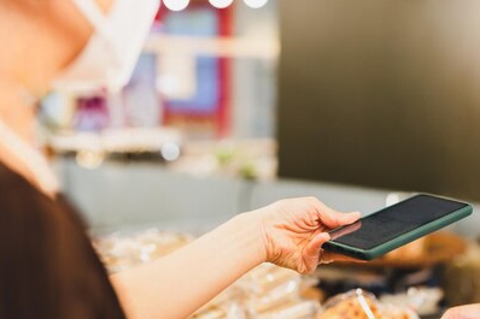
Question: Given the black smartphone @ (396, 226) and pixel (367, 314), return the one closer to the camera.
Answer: black smartphone @ (396, 226)

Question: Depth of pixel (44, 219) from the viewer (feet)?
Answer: 3

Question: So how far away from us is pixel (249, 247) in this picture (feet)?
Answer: 5

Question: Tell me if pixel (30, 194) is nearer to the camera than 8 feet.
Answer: yes

